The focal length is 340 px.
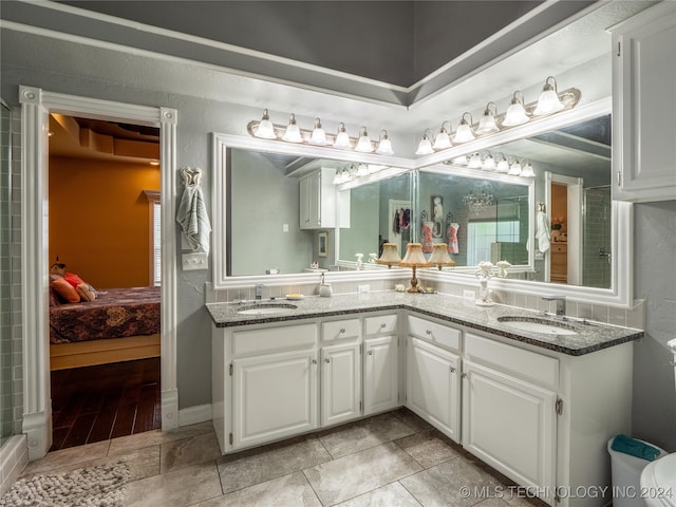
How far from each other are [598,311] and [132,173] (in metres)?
6.32

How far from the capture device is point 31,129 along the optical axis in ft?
6.53

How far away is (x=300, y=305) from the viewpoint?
245 centimetres

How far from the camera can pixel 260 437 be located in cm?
206

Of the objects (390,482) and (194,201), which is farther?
(194,201)

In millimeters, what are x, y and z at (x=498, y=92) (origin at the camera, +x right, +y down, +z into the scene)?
(1087, -1094, 2328)

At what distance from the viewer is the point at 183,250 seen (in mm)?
2389

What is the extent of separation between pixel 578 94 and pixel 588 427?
5.76 feet

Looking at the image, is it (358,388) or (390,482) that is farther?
(358,388)

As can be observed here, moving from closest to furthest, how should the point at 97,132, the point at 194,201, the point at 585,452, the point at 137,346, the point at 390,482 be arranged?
1. the point at 585,452
2. the point at 390,482
3. the point at 194,201
4. the point at 137,346
5. the point at 97,132

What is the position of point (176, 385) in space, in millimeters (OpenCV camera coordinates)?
(-1131, 923, 2406)

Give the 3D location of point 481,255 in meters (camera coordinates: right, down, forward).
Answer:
(1.14, 0.01, 2.72)

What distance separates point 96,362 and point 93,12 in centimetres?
303

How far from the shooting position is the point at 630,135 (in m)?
1.56

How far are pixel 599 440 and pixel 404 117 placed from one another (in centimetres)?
242

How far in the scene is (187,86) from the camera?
88.3 inches

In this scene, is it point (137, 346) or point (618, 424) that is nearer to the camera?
point (618, 424)

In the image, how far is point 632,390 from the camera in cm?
174

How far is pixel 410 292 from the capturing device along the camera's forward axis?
2996mm

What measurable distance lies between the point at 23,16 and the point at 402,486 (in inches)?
120

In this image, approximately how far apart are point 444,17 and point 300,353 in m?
2.46

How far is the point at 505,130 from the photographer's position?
2.40m

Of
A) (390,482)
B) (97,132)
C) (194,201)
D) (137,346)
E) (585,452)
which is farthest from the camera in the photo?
(97,132)
